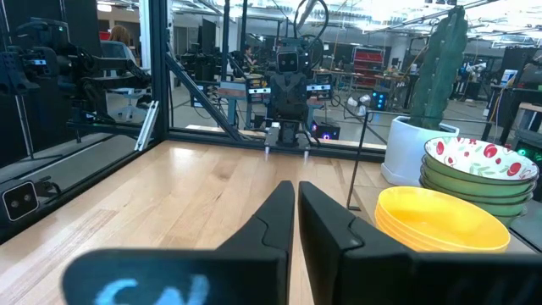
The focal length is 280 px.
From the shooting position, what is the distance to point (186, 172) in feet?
1.603

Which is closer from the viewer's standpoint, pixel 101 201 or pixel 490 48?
pixel 101 201

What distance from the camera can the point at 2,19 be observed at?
1387 mm

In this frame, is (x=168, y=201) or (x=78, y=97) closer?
(x=168, y=201)

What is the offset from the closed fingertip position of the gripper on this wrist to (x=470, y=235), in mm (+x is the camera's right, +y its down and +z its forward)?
(176, 63, 144)

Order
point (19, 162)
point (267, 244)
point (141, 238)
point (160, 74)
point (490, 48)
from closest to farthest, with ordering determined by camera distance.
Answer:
point (267, 244) → point (141, 238) → point (160, 74) → point (19, 162) → point (490, 48)

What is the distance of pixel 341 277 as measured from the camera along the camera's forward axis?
6.2cm

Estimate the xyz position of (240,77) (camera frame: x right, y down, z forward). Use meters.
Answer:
(-0.166, -0.377, 1.445)

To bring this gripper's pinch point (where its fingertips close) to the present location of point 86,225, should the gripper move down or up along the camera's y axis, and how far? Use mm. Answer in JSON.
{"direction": "down", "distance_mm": 77}

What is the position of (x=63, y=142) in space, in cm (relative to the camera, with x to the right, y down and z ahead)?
(-141.5, -3.9, 182.7)

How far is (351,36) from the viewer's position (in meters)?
2.963

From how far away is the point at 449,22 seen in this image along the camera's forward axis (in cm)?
43.1

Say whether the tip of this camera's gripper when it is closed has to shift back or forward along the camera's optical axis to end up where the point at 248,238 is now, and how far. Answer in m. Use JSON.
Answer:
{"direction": "back", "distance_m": 0.049}

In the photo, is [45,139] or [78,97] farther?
[45,139]

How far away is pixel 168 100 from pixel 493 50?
11.445 feet

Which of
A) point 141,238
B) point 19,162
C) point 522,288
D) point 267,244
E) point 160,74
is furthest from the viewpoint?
point 19,162

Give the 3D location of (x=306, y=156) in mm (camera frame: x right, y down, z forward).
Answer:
(76, 17, 599)

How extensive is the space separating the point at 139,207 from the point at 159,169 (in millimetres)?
123

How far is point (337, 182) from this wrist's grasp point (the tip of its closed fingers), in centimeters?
41.1

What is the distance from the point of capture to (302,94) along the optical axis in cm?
55.8

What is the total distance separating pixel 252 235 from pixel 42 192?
413 mm

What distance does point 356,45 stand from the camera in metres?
2.951

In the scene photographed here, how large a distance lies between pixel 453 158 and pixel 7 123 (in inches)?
82.52

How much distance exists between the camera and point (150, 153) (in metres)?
0.551

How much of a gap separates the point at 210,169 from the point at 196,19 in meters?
2.804

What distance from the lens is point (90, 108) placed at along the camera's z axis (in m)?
0.633

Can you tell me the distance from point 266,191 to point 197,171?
5.36 inches
